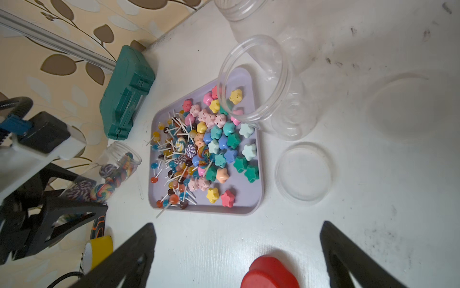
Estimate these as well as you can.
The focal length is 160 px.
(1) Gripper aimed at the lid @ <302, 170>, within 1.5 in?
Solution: No.
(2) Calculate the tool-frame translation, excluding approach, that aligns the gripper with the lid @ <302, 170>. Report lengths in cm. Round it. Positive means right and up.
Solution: 9, -3
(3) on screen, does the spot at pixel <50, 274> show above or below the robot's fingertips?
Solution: Below.
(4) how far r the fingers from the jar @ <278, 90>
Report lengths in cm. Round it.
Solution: 9
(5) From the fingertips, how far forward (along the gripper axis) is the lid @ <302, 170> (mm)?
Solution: 105
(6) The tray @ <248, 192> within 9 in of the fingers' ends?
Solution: Yes.
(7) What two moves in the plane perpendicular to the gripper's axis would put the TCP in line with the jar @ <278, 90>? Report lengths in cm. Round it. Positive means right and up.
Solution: 3, 7
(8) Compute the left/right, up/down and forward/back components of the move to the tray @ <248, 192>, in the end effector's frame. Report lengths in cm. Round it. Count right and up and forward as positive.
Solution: 2, -9, 12
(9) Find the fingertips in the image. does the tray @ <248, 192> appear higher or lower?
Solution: Higher.
